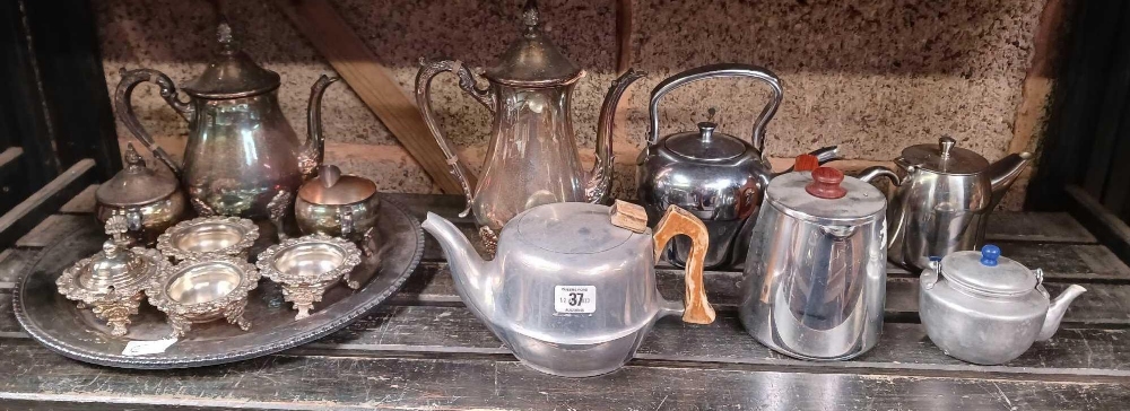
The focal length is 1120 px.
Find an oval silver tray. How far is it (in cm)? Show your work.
Location: (209, 337)
Edge pixels: (23, 326), (406, 279)
Size in the image = √((406 − 23)² + (326 − 279)²) = 386 px
Physical size ≈ 37.5 cm
Distance = focal length × physical size ÷ size in the image = 1120 × 37.5 ÷ 386 = 108.8 cm
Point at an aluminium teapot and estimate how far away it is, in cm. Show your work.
Location: (574, 282)
Edge pixels: (454, 282), (701, 280)
Size in the image = √((701 − 454)² + (282 − 280)²) = 247 px
Physical size ≈ 22.1 cm
Distance = focal length × physical size ÷ size in the image = 1120 × 22.1 ÷ 247 = 100.2 cm
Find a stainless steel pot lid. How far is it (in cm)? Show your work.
Location: (829, 204)
Edge pixels: (766, 190), (886, 204)
Size in the image = √((886 − 766)² + (204 − 190)²) = 121 px
Physical size ≈ 11.0 cm
Distance = focal length × physical size ÷ size in the image = 1120 × 11.0 ÷ 121 = 101.8 cm
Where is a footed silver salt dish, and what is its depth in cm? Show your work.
Location: (203, 291)
Edge pixels: (149, 299), (258, 282)
Size in the image = √((258 − 149)² + (299 − 282)²) = 110 px
Physical size ≈ 10.7 cm
Distance = focal length × physical size ÷ size in the image = 1120 × 10.7 ÷ 110 = 108.9 cm
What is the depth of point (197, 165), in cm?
121.5
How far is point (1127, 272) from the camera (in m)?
1.218
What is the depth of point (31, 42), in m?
1.361
